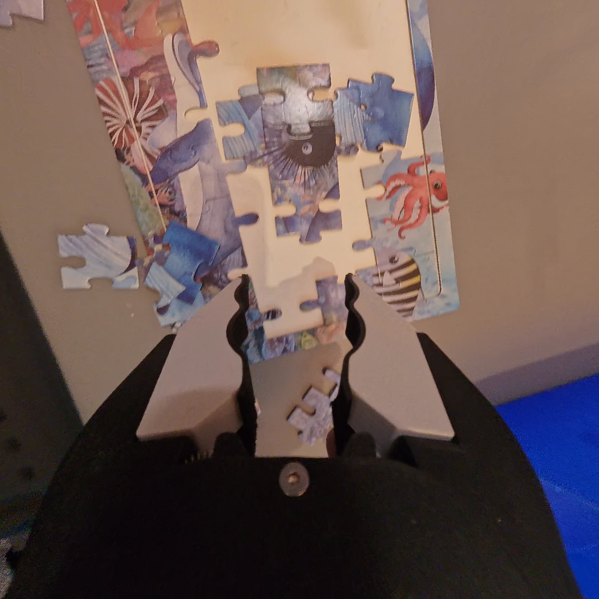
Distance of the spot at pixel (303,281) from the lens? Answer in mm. 189 millimeters
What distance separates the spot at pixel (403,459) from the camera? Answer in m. 0.063 meters
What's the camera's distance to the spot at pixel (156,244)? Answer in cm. 17.3 centimeters
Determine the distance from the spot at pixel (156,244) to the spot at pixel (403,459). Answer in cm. 18.1 centimeters
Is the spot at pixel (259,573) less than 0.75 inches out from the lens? No
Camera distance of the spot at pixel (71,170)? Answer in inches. 6.3 inches
